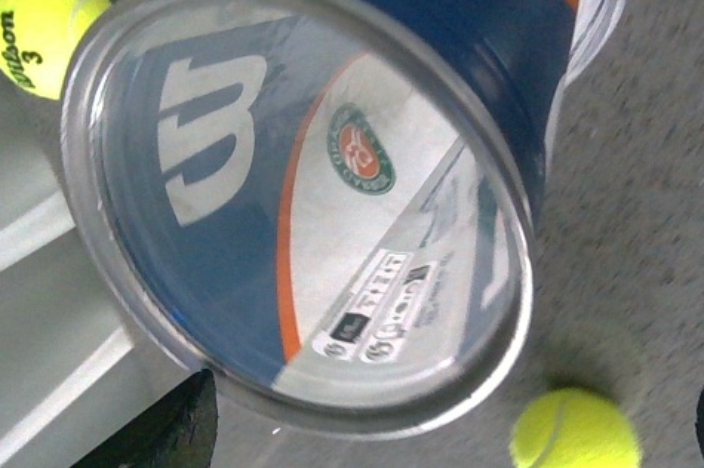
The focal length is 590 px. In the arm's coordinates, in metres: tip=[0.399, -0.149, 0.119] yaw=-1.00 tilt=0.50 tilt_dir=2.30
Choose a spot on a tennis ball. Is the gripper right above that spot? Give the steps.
Tennis ball: pixel (39, 8)
Where the gripper would land: (644, 92)
Offset right in the picture ≈ -0.288 m
Offset up in the picture ≈ 0.013 m
Picture right, in the arm's axes = (cos(yaw), sin(yaw)) = (cos(-1.00), sin(-1.00)) = (0.540, -0.841)
Picture up, in the arm's axes = (-sin(yaw), cos(yaw)) = (0.841, 0.540)
Move = offset right · picture right + offset up · picture up = -0.288 · (0.540, -0.841) + 0.013 · (0.841, 0.540) = (-0.145, 0.249) m
New position = tip + move = (0.399, -0.149) + (-0.145, 0.249) = (0.254, 0.100) m
Distance to move = √((-0.145)² + 0.249²) = 0.288 m
Lined up (within 0.02 m)? 0.288 ≥ 0.02, so no
